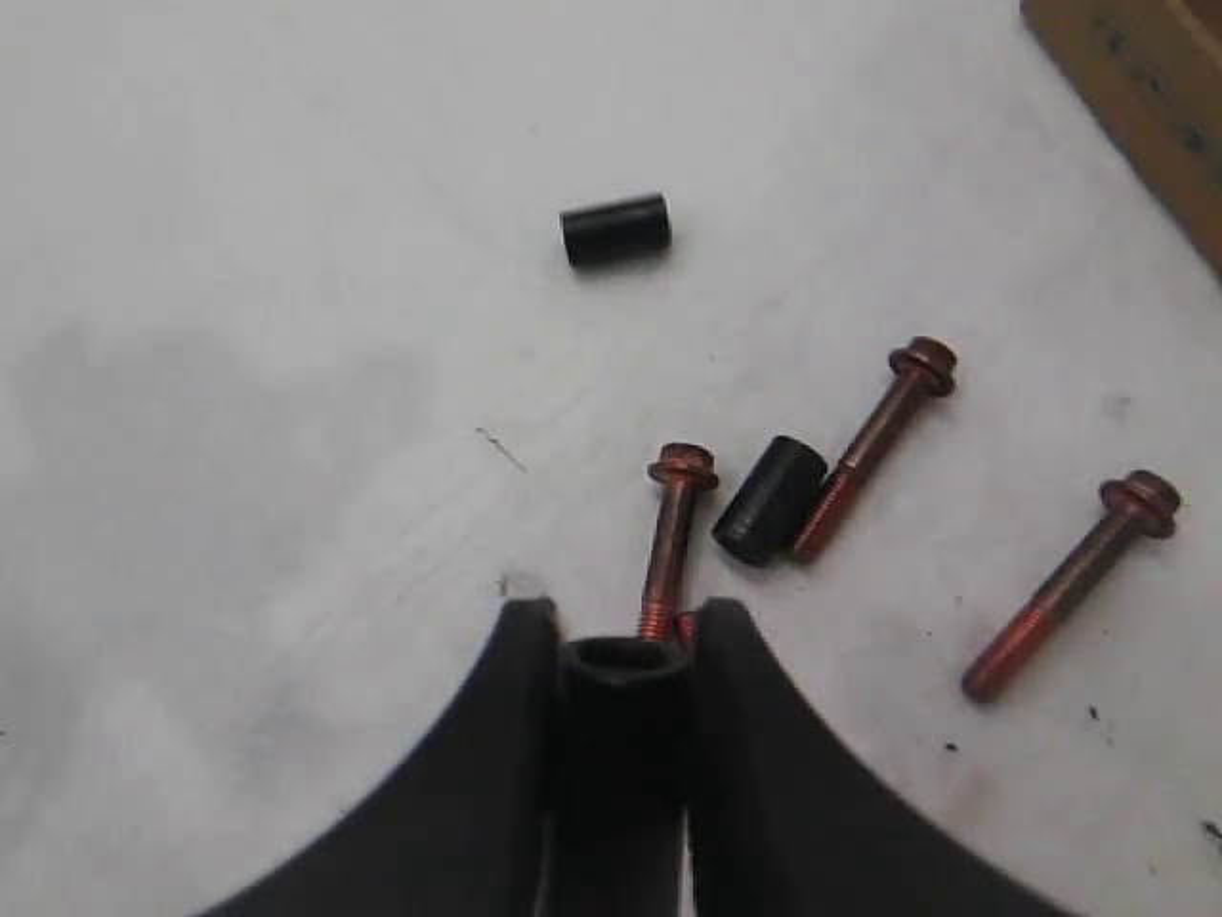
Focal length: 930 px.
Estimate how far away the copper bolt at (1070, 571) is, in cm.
24.4
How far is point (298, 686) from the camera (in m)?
0.262
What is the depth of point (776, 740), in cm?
8.4
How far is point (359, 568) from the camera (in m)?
0.274
